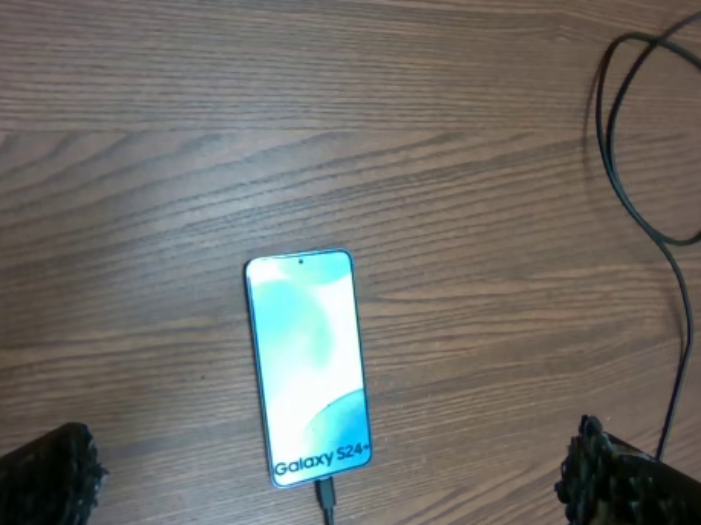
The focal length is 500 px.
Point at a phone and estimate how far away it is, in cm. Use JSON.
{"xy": [299, 283], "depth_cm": 33.7}
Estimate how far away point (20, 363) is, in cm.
28.8
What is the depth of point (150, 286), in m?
0.312
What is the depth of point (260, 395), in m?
0.336
